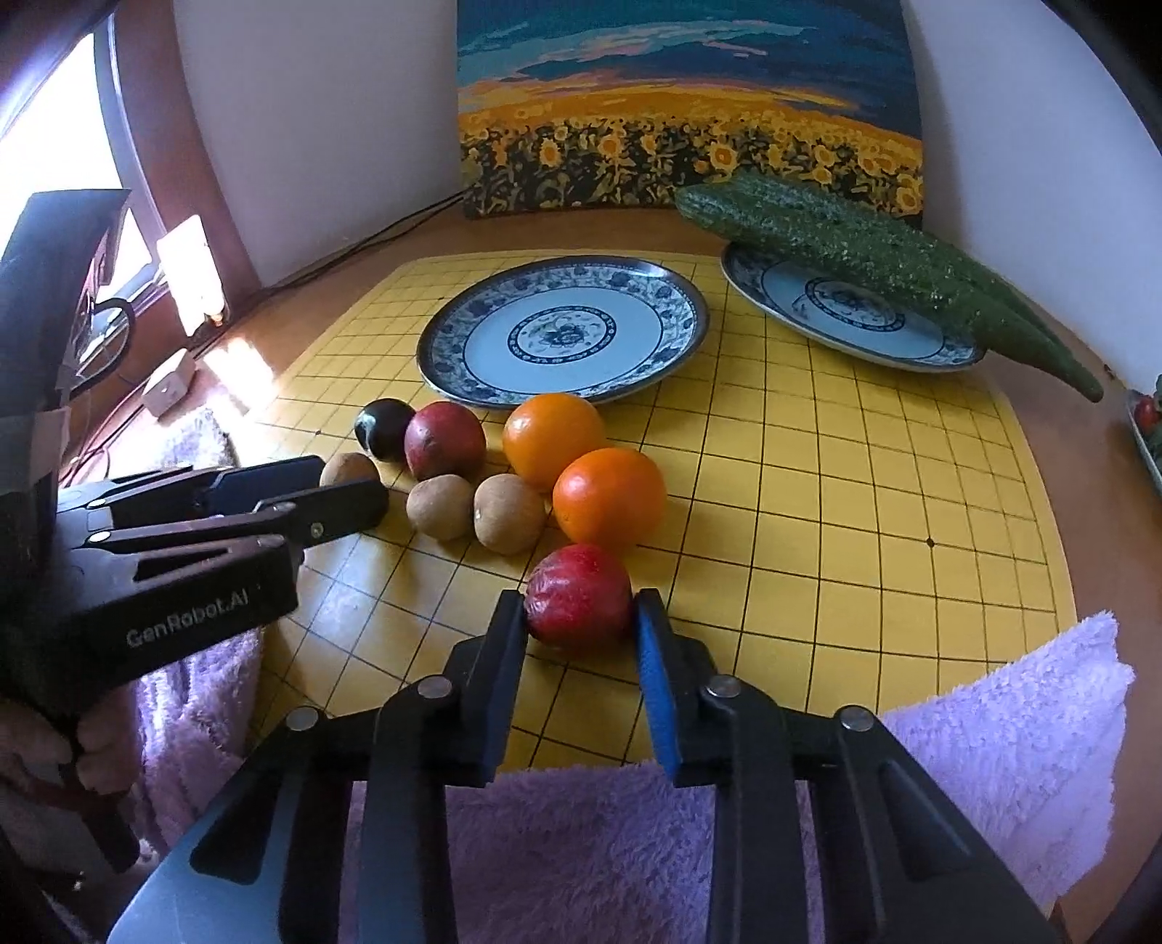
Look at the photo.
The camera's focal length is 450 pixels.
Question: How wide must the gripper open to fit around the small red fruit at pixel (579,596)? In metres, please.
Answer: 0.026 metres.

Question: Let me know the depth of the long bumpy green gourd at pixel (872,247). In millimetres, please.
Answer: 180 millimetres.

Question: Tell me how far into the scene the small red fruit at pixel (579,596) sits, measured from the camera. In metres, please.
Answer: 0.103 metres.

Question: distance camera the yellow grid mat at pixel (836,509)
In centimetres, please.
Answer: 14.3 centimetres.

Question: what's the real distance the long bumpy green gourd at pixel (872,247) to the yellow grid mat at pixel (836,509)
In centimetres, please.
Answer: 15.8 centimetres.

